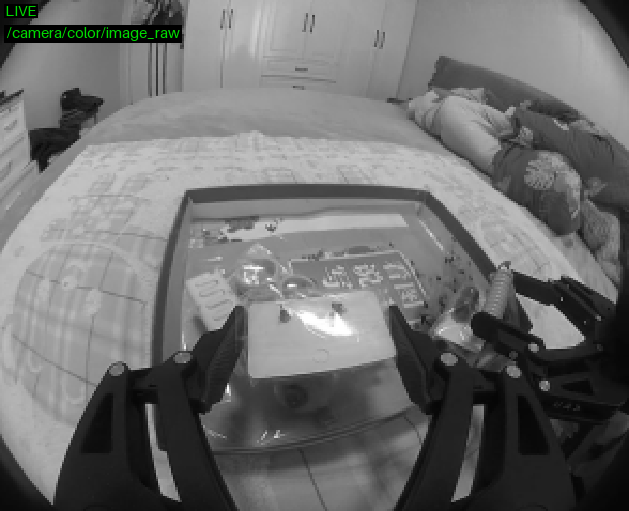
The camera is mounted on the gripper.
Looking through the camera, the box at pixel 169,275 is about 16 centimetres away.
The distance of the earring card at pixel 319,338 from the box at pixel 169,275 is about 12 centimetres.
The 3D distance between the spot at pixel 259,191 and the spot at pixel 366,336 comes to 19 centimetres.
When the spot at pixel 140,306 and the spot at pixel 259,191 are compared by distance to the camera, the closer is the spot at pixel 140,306.
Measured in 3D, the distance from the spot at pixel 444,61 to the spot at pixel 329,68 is 116 centimetres.
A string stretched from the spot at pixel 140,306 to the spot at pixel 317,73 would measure 263 centimetres.
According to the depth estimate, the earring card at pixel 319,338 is 10 centimetres from the camera.
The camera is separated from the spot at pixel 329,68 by 199 centimetres.
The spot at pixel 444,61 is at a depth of 138 centimetres.
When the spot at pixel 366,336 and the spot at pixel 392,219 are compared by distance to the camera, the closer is the spot at pixel 366,336.
